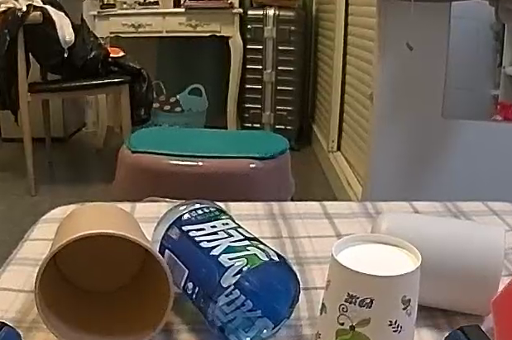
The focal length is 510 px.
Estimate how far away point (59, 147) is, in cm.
252.5
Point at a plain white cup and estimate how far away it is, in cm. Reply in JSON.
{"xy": [449, 262], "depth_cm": 33.3}
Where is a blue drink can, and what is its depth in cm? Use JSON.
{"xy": [227, 272], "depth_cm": 30.4}
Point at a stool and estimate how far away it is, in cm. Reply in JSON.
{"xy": [205, 163], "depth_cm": 87.3}
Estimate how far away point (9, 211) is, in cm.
176.9
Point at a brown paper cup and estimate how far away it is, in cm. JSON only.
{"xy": [103, 279], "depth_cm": 37.9}
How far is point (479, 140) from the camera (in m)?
1.347
